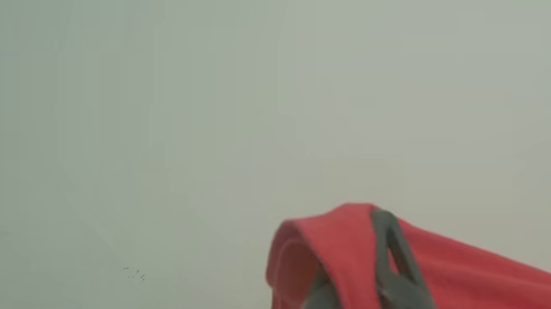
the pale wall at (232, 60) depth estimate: 42.1 centimeters
